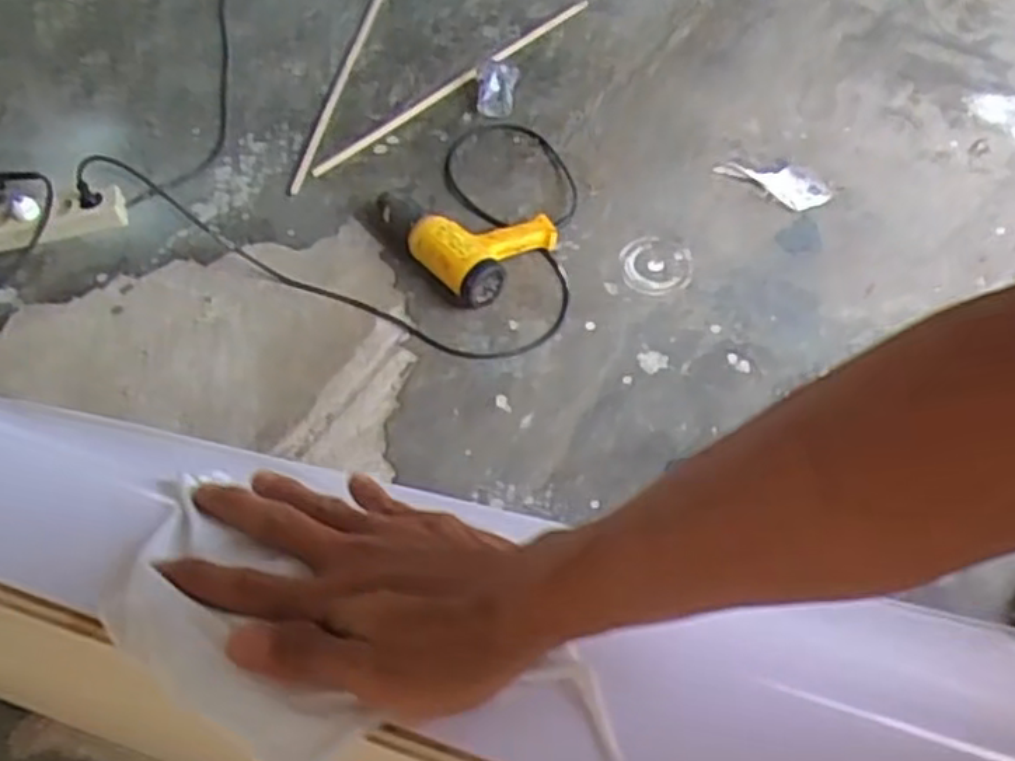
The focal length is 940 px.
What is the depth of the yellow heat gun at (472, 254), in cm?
131.9
